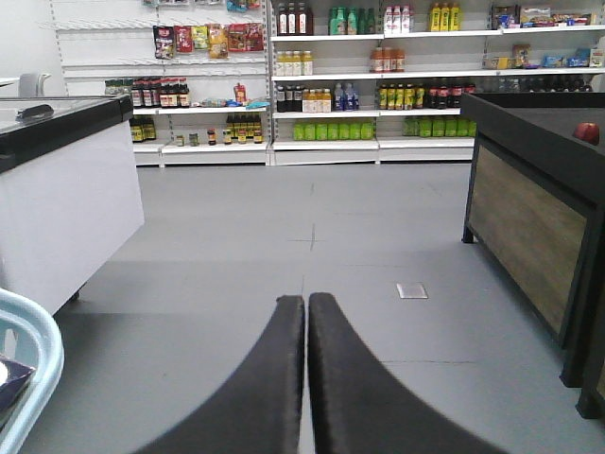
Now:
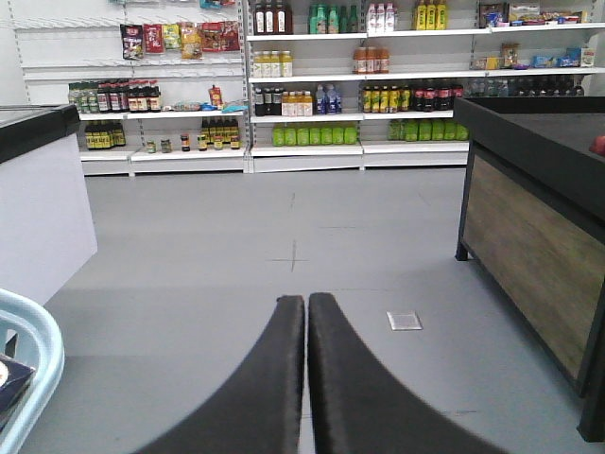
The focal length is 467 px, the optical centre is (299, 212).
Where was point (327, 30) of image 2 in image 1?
[346, 31]
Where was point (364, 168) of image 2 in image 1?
[379, 162]
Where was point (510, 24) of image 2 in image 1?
[521, 25]
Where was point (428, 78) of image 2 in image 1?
[442, 76]
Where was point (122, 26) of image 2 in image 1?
[155, 28]
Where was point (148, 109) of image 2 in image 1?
[178, 105]
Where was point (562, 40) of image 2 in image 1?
[572, 41]
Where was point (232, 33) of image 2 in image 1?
[256, 34]
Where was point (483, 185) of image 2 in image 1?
[486, 172]
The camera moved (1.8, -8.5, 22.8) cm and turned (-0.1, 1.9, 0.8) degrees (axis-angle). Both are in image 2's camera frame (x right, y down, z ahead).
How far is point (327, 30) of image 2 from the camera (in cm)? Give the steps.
Match in image 1: (346, 31)
Lens distortion: small
With the camera's turn undone = (346, 31) rotated by (0.1, -1.9, -0.8) degrees = (328, 30)
Parallax in x = 328 − 327 = 1 px, too small to triangulate
Estimated depth ≈ 357.5 cm
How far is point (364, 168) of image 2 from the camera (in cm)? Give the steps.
Match in image 1: (379, 162)
Lens distortion: small
With the camera's turn undone = (379, 162) rotated by (0.1, -1.9, -0.8) degrees = (362, 160)
Parallax in y = 160 − 168 = -8 px, too small to triangulate
Estimated depth ≈ 380.0 cm
